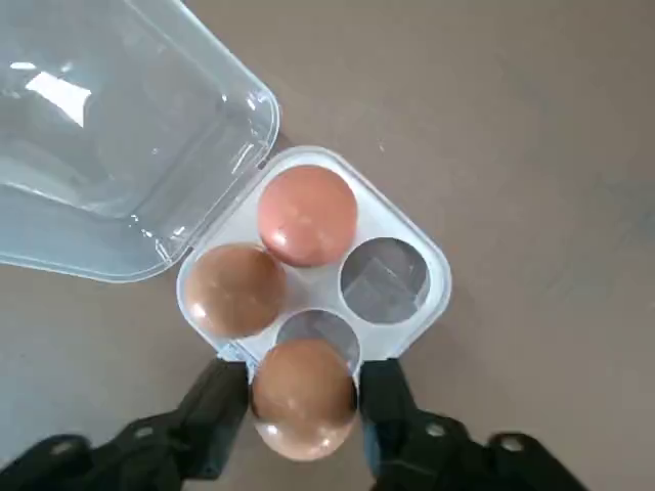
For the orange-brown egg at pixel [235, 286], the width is 0.04 m.
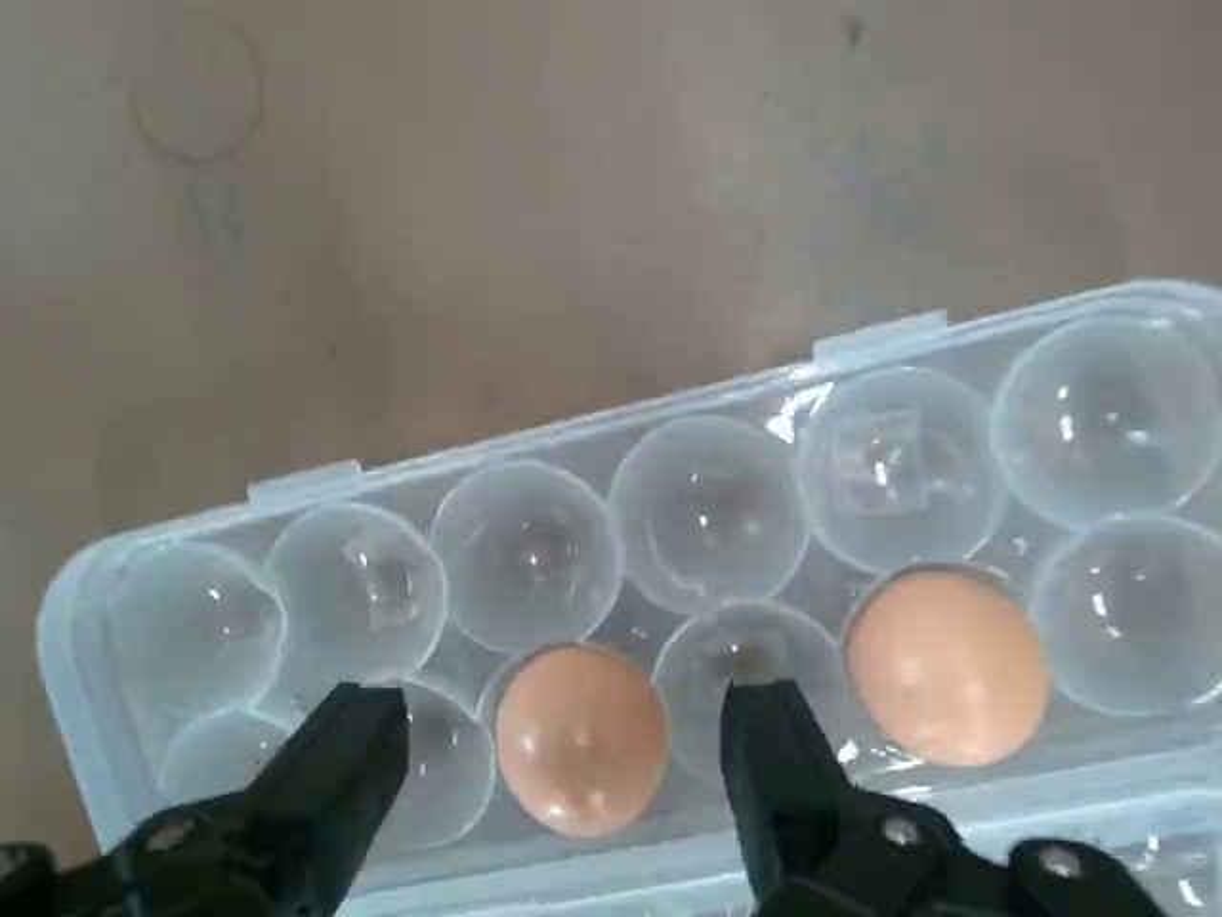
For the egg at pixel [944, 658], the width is 0.04 m.
